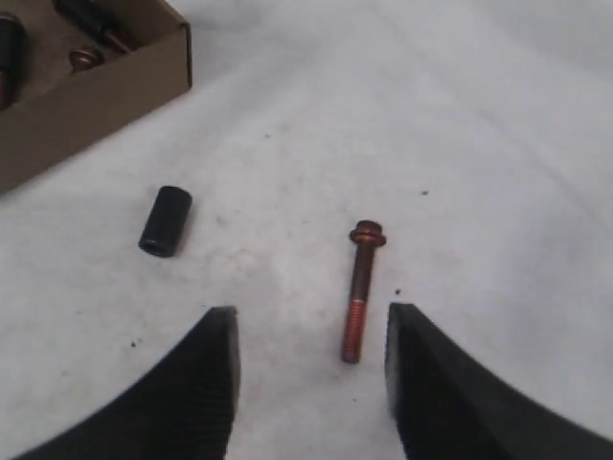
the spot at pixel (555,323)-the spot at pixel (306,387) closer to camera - The spot at pixel (306,387)
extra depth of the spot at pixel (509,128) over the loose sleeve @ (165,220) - 112 millimeters
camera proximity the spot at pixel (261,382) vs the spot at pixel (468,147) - The spot at pixel (261,382)
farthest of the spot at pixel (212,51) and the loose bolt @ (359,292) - The spot at pixel (212,51)
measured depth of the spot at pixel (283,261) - 257 millimeters
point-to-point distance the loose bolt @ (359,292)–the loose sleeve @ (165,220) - 106 millimeters
